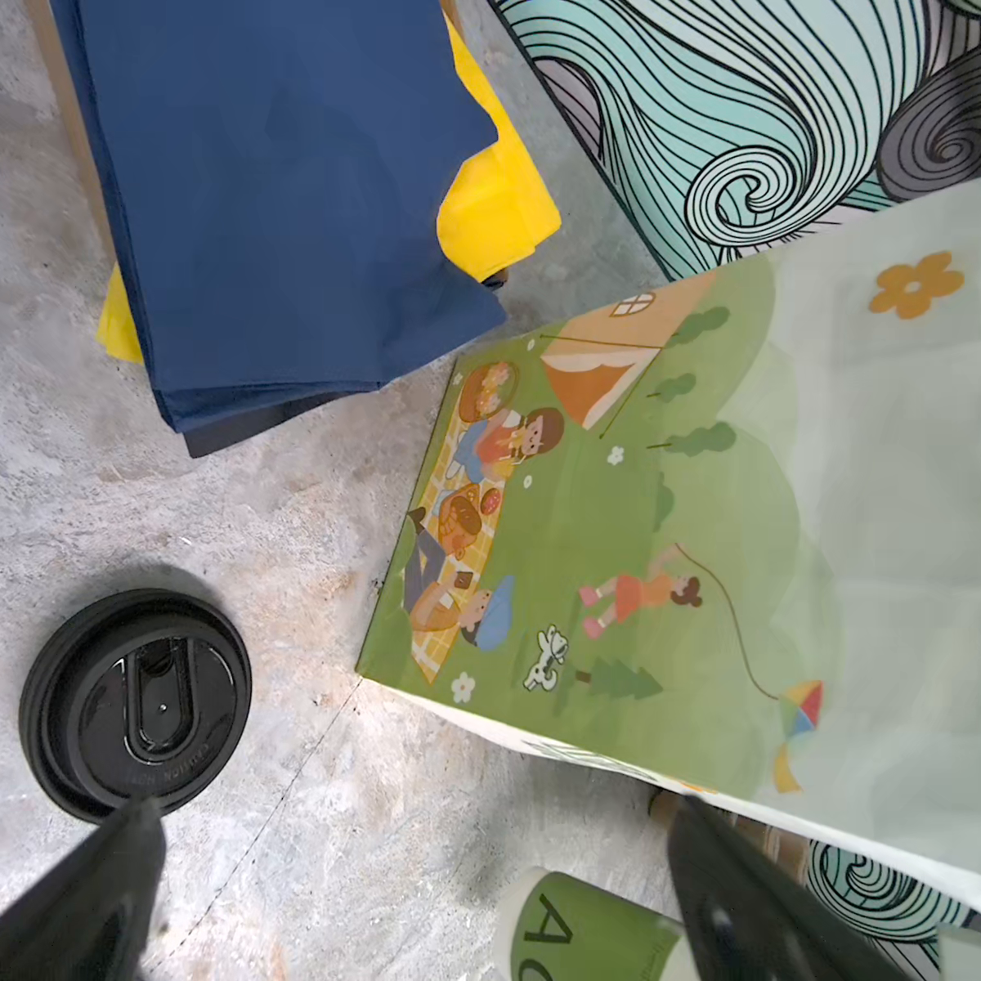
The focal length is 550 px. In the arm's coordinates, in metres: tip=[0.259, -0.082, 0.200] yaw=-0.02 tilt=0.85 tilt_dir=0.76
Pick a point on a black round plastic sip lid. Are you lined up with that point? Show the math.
Black round plastic sip lid: pixel (136, 686)
Where the gripper would land if lowered straight down: (146, 672)
Offset right in the image: about -0.004 m
Offset up in the image: about -0.004 m
Image right, in the arm's axes = (cos(yaw), sin(yaw)) = (cos(-0.02), sin(-0.02)) = (1.000, -0.020)
Image up, in the arm's axes = (-sin(yaw), cos(yaw)) = (0.020, 1.000)
Move = offset right * image right + offset up * image up = -0.004 * (1.000, -0.020) + (-0.004) * (0.020, 1.000) = (-0.004, -0.004) m
Goal = tip + move = (0.259, -0.082) + (-0.004, -0.004) = (0.255, -0.086) m
Distance to move = sqrt((-0.004)^2 + (-0.004)^2) = 0.006 m
Lined up (within 0.02 m)? 0.006 < 0.02, so yes
